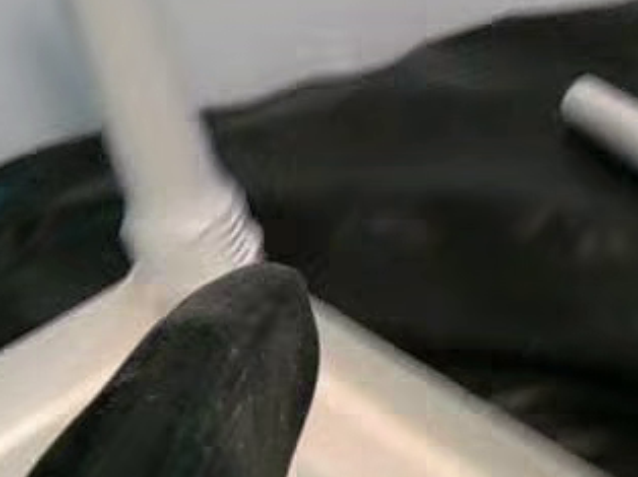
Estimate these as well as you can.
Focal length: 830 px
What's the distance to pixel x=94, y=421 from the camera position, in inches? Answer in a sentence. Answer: From where the picture was taken, pixel x=94, y=421 is about 2.8 inches away.
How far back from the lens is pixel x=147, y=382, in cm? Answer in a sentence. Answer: Pixel x=147, y=382 appears at a camera distance of 7.3 centimetres.
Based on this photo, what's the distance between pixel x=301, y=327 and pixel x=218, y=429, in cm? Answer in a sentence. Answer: Measured in 3D, the distance from pixel x=301, y=327 to pixel x=218, y=429 is 2.3 centimetres.
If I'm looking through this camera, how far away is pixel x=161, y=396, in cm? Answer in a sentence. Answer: The range from the camera to pixel x=161, y=396 is 7.2 centimetres.
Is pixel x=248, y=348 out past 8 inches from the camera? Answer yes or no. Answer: No
